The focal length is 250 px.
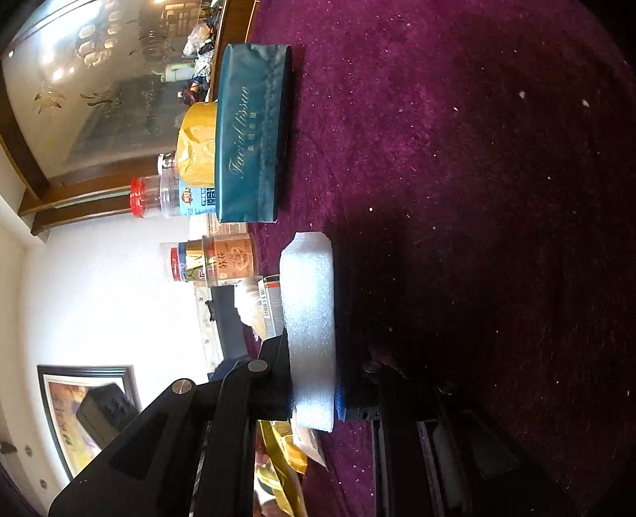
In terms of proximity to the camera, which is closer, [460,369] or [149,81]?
[460,369]

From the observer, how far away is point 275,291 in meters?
0.181

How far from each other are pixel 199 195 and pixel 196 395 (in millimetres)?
412

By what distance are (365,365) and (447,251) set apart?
46 millimetres

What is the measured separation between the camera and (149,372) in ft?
3.985

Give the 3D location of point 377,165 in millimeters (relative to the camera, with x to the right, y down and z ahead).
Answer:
(24, -37, 93)

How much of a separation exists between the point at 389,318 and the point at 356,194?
57mm

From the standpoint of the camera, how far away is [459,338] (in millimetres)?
64

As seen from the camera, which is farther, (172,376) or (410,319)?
(172,376)

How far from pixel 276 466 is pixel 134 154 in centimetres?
169.8

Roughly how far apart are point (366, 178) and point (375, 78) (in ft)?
0.151

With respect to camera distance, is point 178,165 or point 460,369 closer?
point 460,369

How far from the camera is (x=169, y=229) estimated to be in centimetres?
164.5

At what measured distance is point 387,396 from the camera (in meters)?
0.062

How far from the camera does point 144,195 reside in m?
0.371

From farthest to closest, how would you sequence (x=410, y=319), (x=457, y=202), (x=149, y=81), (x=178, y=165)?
(x=149, y=81)
(x=178, y=165)
(x=410, y=319)
(x=457, y=202)

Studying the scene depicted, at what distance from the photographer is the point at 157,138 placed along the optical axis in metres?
1.122

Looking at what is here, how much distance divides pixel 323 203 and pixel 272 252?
135 mm

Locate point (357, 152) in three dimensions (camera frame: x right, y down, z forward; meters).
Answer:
(0.018, -0.048, 0.105)

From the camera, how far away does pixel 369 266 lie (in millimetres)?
107

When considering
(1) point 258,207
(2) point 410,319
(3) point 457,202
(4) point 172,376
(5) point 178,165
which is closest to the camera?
(3) point 457,202

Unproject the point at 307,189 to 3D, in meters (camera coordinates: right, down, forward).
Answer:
(-0.007, -0.046, 0.163)

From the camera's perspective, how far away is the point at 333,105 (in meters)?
0.118
